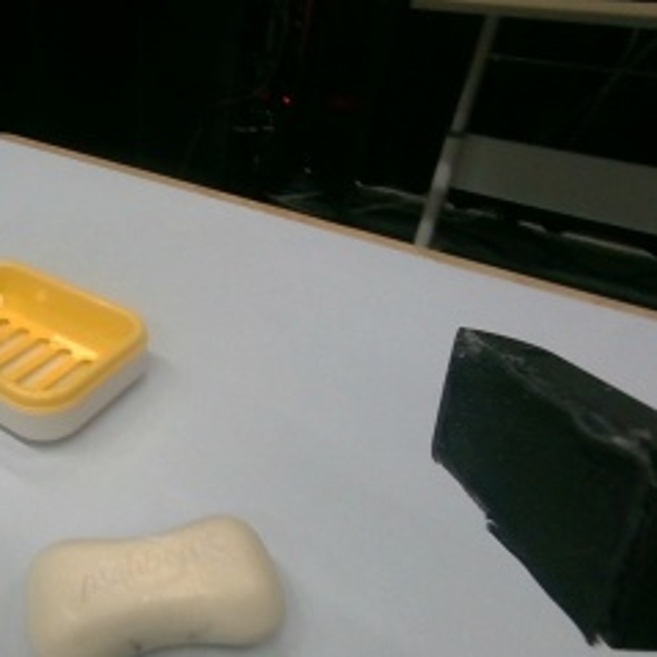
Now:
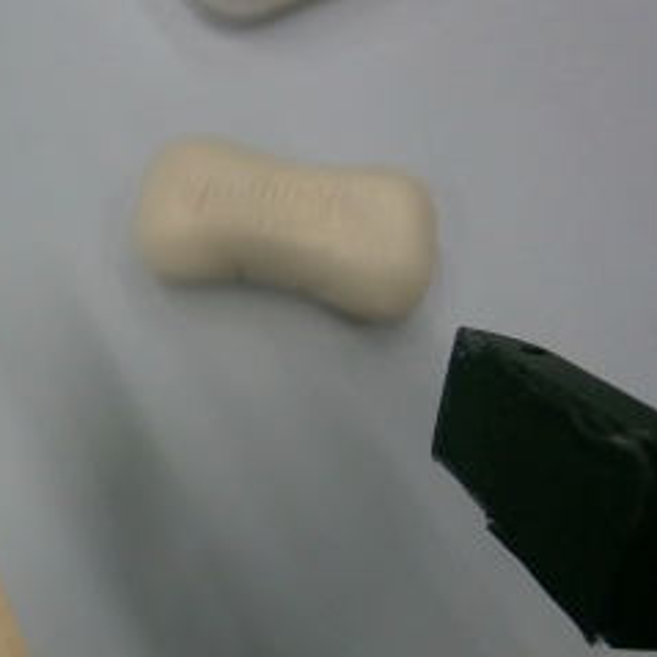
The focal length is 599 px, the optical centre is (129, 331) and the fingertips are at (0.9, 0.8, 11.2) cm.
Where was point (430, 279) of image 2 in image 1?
[281, 589]
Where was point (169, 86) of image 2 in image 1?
[18, 505]
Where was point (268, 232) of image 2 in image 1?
[146, 600]
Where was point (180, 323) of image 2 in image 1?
out of view
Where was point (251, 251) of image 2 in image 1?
[138, 623]
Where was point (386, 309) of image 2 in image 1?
[262, 628]
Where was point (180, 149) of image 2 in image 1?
[49, 557]
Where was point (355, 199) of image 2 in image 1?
[200, 547]
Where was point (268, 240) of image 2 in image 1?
[148, 608]
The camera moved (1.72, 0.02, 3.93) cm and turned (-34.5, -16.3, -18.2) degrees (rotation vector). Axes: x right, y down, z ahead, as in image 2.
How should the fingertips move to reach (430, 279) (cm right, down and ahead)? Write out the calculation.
Same point in image 1: (281, 589)
Lens distortion: small
With the camera's turn undone = (281, 589) rotated by (34.5, 16.3, 18.2) degrees = (424, 285)
Disparity in x = 424 - 430 = -6 px, too small to triangulate
Depth ≈ 17.5 cm
Right of the camera = (x - centre x) × depth / focal length = (430 - 129) × 17.5 / 599 = 8.8 cm
Down from the camera = (y - centre y) × depth / focal length = (279 - 331) × 17.5 / 599 = -1.5 cm
Offset = (right, down, depth) - fingertips = (8.8, -1.5, 17.5) - (0.9, 0.8, 11.2) = (7.9, -2.3, 6.3) cm
Between the fingers? no
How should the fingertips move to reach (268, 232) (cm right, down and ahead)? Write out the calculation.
Same point in image 1: (146, 600)
Lens distortion: small
With the camera's turn undone = (146, 600) rotated by (34.5, 16.3, 18.2) degrees = (291, 248)
Disparity in x = 291 - 268 = 23 px
Pixels from centre = 291 - 129 = 162 px
Depth = (focal length × move right - pixels from centre × move ahead) / disparity = (599 × 1.72 - 162 × 3.93) / 23 = (1030.28 - 636.66) / 23 = 393.62 / 23 = 17.1 cm
Right of the camera = (x - centre x) × depth / focal length = (268 - 129) × 17.1 / 599 = 4.0 cm
Down from the camera = (y - centre y) × depth / focal length = (232 - 331) × 17.1 / 599 = -2.8 cm
Offset = (right, down, depth) - fingertips = (4.0, -2.8, 17.1) - (0.9, 0.8, 11.2) = (3.1, -3.6, 5.9) cm
Between the fingers? no
